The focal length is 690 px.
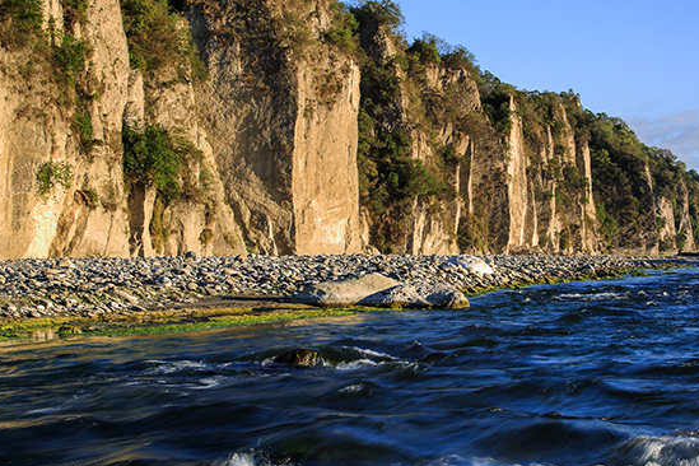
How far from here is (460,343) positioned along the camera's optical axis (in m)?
10.5

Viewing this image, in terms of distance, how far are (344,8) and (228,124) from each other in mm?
11987

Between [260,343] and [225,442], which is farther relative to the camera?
[260,343]

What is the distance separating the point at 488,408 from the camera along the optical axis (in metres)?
6.39

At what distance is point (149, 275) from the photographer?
16768mm

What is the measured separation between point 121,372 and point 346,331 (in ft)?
14.5

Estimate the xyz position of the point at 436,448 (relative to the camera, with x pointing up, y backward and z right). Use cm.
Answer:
(-164, -520, 67)

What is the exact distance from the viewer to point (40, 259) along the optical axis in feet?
71.3

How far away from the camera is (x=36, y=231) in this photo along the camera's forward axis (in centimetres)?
2237

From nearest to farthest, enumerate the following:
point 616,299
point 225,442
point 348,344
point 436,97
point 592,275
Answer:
point 225,442
point 348,344
point 616,299
point 592,275
point 436,97

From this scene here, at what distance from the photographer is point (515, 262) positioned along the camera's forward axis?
35.7 m

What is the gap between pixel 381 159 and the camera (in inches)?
1721

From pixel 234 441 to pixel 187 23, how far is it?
98.5 feet

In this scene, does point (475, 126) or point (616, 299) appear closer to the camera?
point (616, 299)

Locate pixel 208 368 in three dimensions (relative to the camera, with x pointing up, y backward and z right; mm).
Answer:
(-1654, -8625, -1692)

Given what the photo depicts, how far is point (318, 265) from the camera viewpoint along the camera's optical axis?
923 inches

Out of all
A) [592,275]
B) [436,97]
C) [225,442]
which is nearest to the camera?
[225,442]

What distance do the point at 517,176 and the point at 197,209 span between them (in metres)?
35.4

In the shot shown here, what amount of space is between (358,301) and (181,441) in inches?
408

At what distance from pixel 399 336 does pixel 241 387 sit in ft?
13.9

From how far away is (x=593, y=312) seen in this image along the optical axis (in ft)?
49.5

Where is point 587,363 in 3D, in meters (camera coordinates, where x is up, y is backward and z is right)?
(-1.68, -8.57, 3.06)

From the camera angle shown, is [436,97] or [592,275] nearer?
[592,275]
